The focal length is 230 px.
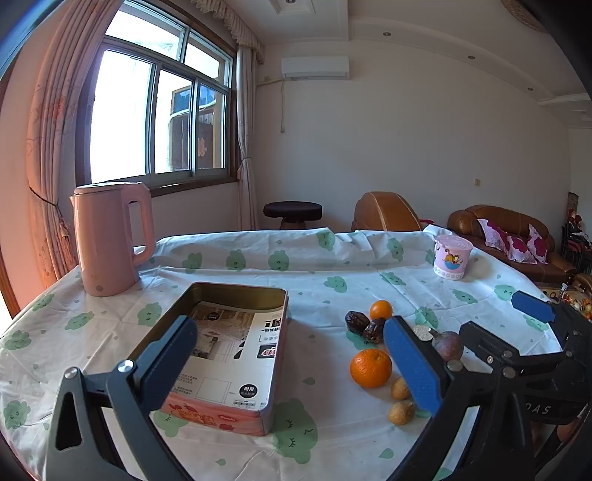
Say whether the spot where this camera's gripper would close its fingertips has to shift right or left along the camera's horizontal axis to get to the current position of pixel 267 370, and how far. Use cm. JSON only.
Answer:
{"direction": "left", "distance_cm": 2.4}

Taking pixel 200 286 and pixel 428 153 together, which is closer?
pixel 200 286

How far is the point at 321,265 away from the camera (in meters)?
0.489

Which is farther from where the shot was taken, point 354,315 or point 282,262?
point 282,262

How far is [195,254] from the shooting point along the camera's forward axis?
47.3cm

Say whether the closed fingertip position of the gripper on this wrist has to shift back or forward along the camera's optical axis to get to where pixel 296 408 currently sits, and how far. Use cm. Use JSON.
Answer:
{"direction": "forward", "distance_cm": 5.4}

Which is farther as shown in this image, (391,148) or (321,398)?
(391,148)

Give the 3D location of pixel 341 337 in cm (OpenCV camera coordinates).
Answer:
(7.0, 11.4, 28.6)

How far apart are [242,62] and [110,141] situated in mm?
1717

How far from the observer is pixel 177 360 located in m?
0.083

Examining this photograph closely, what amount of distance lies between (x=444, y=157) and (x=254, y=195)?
91.83 inches

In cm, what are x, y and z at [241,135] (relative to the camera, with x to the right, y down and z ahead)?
(-50.5, -124.5, 212.4)

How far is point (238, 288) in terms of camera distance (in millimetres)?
329

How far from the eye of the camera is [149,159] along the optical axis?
3.964 ft

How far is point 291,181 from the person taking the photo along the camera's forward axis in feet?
8.418

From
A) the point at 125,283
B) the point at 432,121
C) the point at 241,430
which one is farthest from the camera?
the point at 432,121

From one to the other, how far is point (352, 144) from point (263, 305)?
2.471m

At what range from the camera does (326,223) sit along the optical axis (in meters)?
2.651

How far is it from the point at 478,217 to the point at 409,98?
159.7 cm

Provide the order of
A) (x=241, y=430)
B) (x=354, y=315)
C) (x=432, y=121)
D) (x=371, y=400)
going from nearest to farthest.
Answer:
(x=241, y=430) < (x=371, y=400) < (x=354, y=315) < (x=432, y=121)

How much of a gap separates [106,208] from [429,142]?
2.893m

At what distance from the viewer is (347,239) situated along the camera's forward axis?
0.528 m

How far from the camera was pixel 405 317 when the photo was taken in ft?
1.039

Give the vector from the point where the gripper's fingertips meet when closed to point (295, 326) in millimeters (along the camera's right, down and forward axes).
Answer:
(8, 70, 180)

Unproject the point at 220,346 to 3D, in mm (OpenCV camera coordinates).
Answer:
(-89, 120, 263)

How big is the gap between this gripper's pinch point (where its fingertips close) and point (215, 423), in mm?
132

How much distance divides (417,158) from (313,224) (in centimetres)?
151.5
